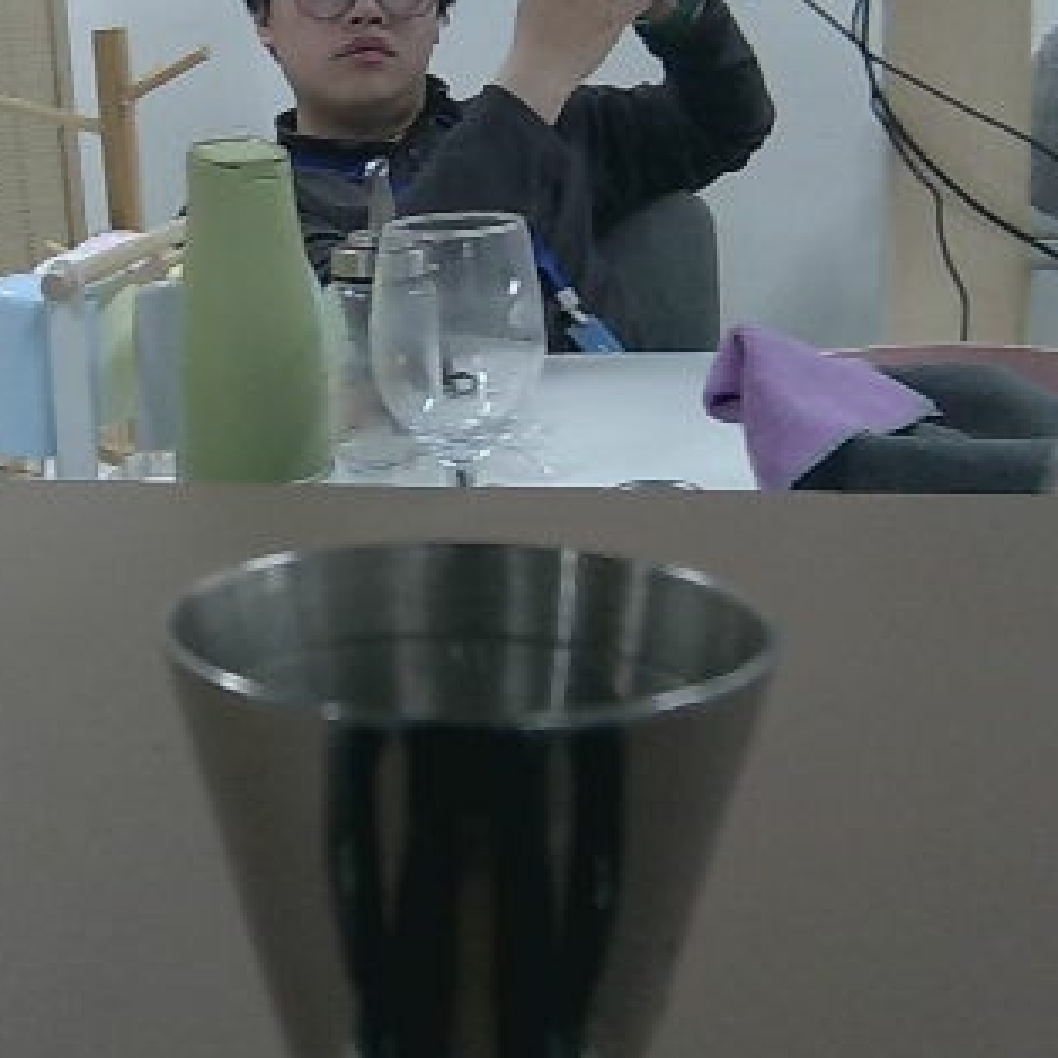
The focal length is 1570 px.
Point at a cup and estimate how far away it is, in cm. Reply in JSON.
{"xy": [461, 833], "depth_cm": 13.6}
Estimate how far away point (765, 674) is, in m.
0.157
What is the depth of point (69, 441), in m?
0.788
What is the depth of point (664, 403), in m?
1.106
